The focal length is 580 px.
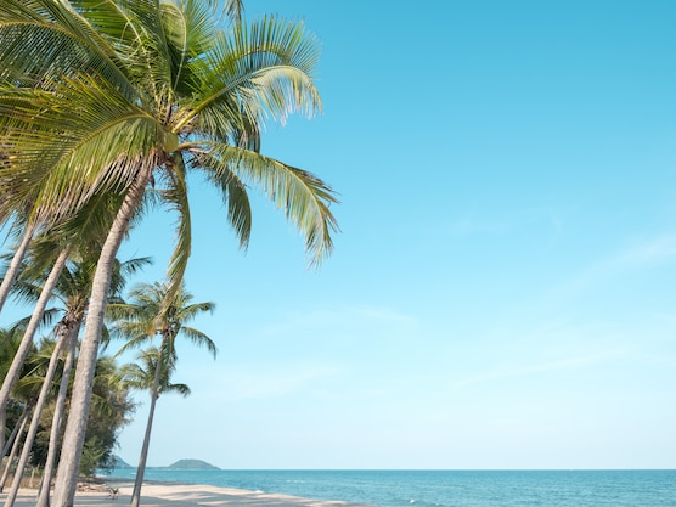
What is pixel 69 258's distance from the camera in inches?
617

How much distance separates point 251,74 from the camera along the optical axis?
713 centimetres

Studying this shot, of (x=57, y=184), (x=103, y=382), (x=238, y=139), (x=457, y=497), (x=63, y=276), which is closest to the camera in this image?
(x=57, y=184)

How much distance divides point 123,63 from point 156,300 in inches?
640

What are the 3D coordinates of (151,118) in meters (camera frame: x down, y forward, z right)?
(-1.43, 6.05, -1.98)

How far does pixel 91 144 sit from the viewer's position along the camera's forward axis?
5611 mm

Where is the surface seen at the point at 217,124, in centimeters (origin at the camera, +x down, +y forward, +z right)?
(-160, 715, -151)

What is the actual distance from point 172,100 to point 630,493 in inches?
3050

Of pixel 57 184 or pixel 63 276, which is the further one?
pixel 63 276

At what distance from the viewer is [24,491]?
1318 inches

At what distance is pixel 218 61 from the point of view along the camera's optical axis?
23.3 feet

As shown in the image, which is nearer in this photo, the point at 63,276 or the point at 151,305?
the point at 63,276

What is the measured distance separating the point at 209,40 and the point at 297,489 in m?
74.2

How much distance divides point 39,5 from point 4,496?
28.4 m

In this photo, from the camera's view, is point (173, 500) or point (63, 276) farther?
point (173, 500)

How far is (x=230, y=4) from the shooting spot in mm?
7591

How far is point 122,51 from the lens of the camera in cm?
739

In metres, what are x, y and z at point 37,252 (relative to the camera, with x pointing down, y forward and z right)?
(-0.03, 11.96, -6.32)

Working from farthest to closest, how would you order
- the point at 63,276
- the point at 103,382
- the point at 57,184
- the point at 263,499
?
1. the point at 263,499
2. the point at 103,382
3. the point at 63,276
4. the point at 57,184

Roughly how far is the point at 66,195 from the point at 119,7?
9.52 feet

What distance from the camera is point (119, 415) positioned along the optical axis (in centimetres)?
4086

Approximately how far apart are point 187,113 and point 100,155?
1771 millimetres

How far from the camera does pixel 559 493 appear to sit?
226 feet
